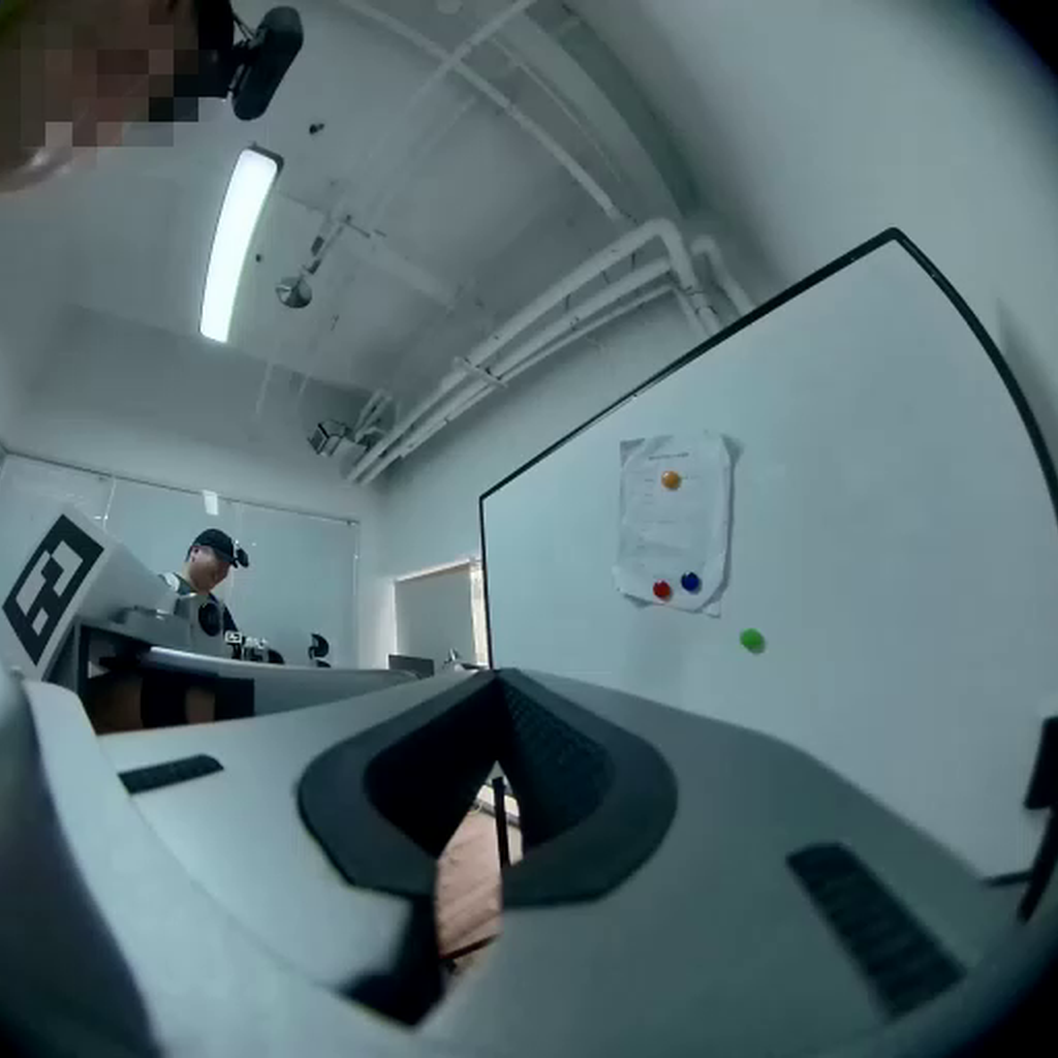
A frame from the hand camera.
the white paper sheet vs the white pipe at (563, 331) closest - the white paper sheet
